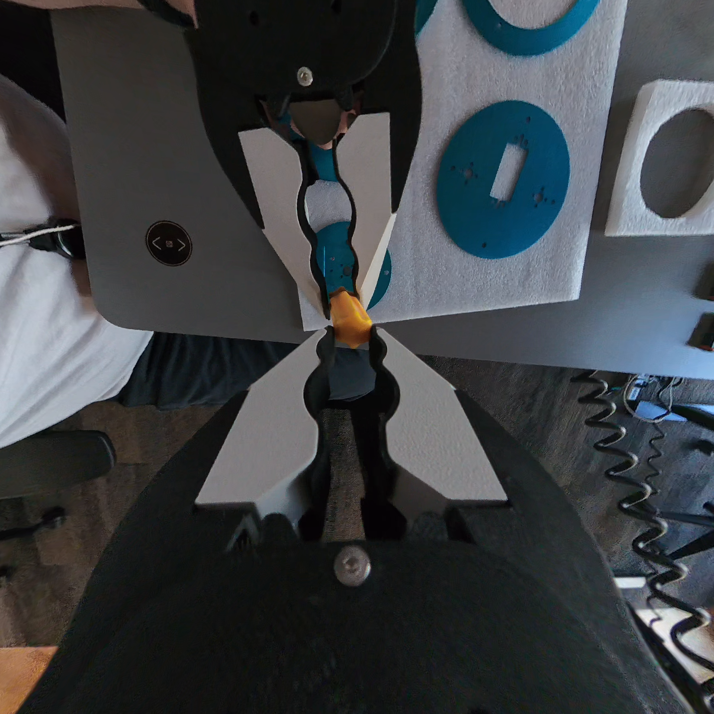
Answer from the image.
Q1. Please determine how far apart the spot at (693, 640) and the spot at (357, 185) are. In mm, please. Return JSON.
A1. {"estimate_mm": 3446}

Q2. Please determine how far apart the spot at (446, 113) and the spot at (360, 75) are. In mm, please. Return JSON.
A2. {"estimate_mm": 163}

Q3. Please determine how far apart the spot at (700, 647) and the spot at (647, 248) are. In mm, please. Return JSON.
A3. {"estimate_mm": 3318}

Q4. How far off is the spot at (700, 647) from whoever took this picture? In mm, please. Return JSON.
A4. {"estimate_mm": 1993}

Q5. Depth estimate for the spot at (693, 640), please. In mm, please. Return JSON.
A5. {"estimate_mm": 1957}

